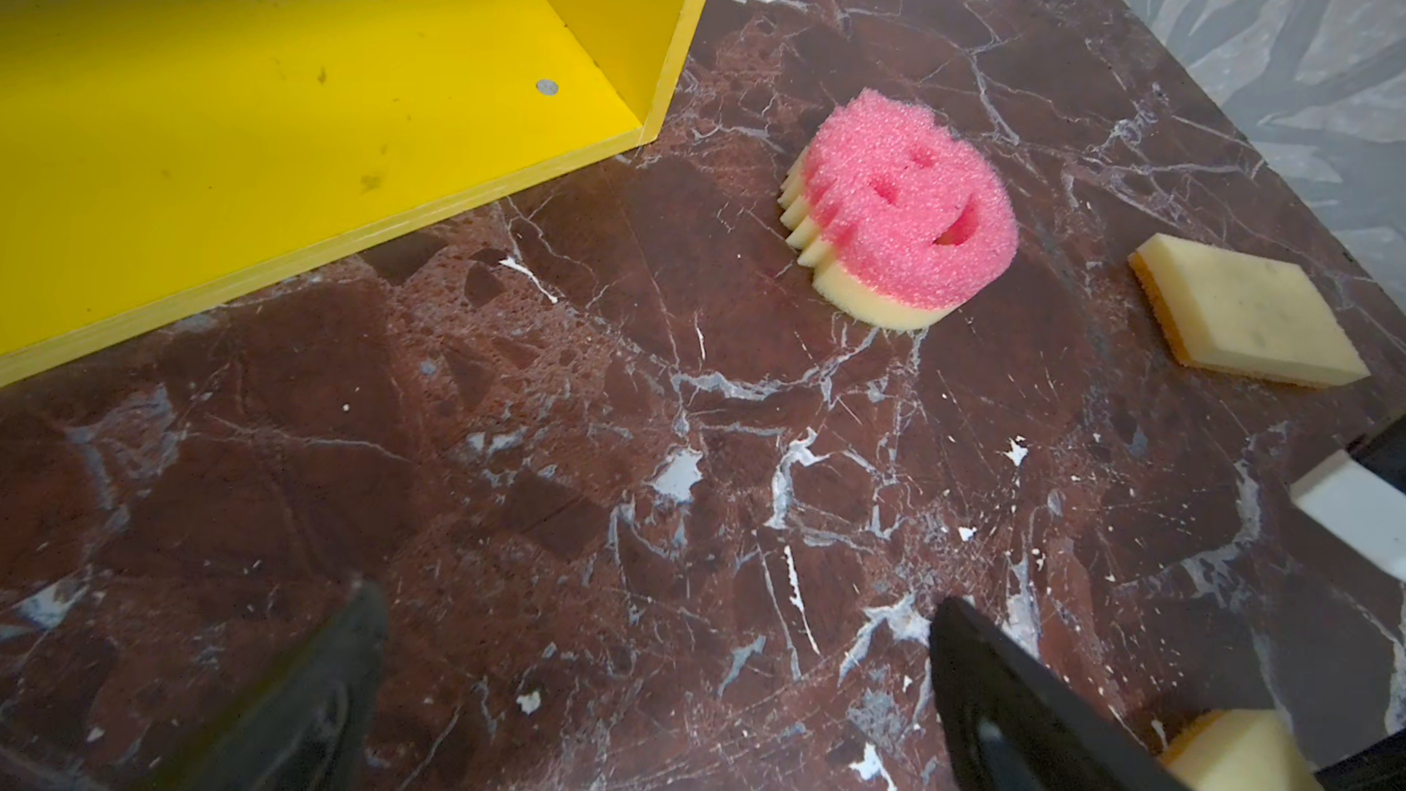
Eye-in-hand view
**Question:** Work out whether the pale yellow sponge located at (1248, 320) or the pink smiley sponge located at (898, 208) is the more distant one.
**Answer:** The pale yellow sponge.

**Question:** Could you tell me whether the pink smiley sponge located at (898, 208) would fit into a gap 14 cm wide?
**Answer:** Yes.

